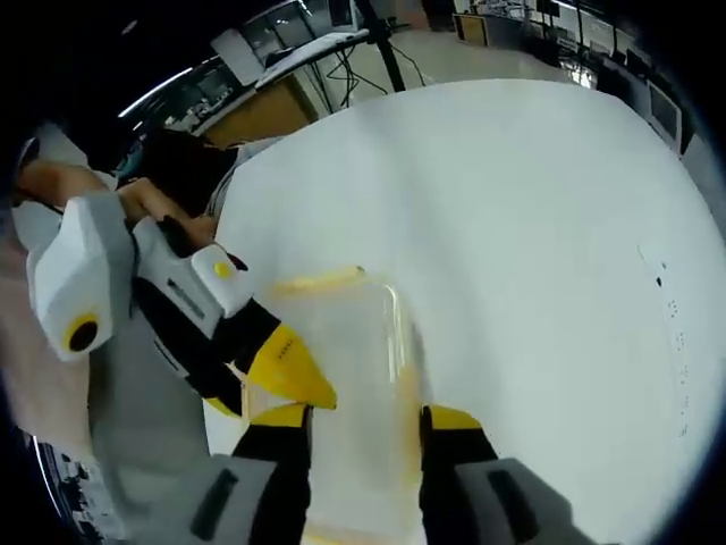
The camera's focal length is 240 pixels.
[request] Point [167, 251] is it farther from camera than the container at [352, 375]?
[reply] No
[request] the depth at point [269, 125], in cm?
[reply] Approximately 134.8 cm
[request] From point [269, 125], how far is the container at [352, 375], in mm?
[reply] Approximately 1870 mm
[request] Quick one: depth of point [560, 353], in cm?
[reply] Approximately 14.4 cm
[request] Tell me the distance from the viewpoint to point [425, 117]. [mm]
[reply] Approximately 296 mm
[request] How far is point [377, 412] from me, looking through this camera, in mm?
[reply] Approximately 179 mm
